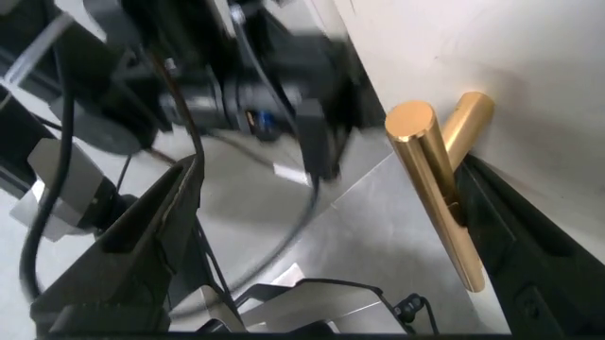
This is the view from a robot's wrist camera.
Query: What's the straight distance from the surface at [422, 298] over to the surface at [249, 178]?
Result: 484 millimetres
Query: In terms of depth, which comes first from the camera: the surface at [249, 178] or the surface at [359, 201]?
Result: the surface at [249, 178]
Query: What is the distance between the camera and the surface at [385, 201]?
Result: 861 millimetres
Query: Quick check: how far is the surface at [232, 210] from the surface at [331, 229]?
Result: 298 millimetres
